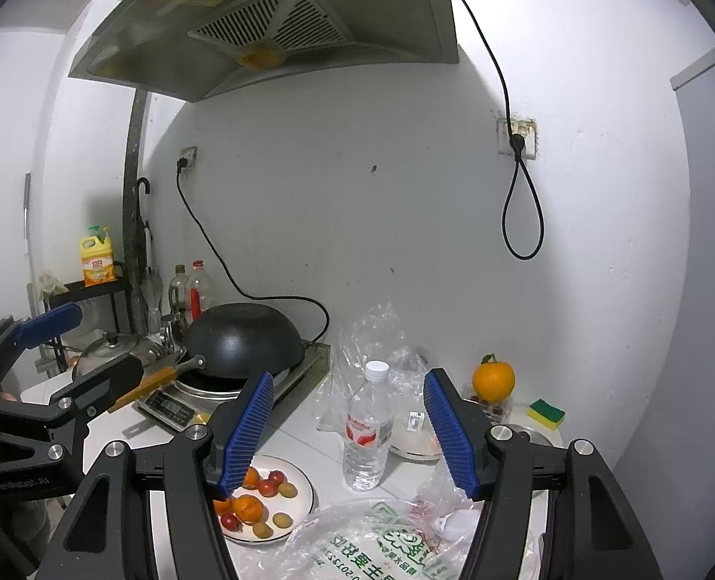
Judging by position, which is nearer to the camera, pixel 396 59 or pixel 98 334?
pixel 396 59

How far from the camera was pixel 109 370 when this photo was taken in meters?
0.098

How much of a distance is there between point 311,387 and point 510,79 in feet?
2.975

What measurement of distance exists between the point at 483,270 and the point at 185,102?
1.151 meters

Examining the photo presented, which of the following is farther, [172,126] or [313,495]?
[172,126]

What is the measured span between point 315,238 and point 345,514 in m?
0.617

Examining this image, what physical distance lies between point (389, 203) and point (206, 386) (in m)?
0.561

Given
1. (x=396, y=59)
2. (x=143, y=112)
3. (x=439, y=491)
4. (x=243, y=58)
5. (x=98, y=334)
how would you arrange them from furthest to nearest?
(x=98, y=334) > (x=143, y=112) > (x=396, y=59) > (x=243, y=58) > (x=439, y=491)

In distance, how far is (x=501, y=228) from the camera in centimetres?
59.8

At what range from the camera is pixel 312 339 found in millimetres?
807

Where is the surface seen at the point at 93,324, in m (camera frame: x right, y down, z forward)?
(-1.140, 0.146, 0.913)

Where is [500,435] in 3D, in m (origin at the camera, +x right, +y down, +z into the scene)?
(0.043, 0.043, 0.074)

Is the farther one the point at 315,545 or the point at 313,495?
the point at 313,495

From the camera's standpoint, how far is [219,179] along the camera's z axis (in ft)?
2.700

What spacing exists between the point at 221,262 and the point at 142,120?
741mm

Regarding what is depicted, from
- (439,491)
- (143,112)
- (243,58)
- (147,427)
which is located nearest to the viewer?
(439,491)

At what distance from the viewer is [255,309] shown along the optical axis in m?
0.688

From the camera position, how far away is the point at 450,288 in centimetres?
66.2

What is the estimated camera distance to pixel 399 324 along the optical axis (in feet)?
1.848

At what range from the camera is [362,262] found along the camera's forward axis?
0.723m

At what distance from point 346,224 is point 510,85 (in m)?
0.541

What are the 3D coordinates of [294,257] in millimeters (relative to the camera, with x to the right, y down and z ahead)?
(-167, -87, 783)

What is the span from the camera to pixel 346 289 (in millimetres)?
751
